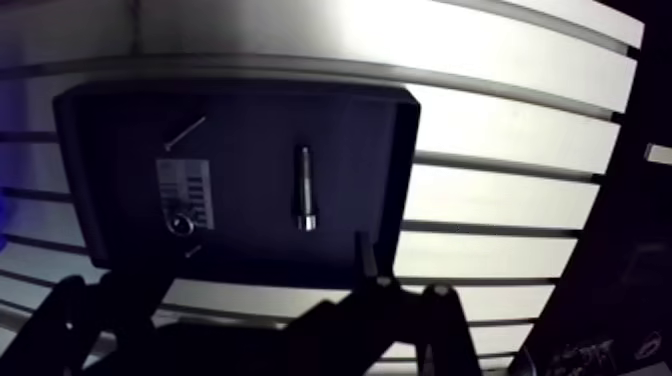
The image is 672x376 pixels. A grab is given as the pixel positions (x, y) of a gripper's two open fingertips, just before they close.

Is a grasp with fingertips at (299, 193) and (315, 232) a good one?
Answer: No

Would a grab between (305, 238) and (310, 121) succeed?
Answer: Yes

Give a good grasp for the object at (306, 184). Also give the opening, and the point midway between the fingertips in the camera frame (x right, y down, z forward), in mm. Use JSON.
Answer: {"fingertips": [[277, 183], [333, 184]], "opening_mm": 33, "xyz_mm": [-16, -9, 229]}

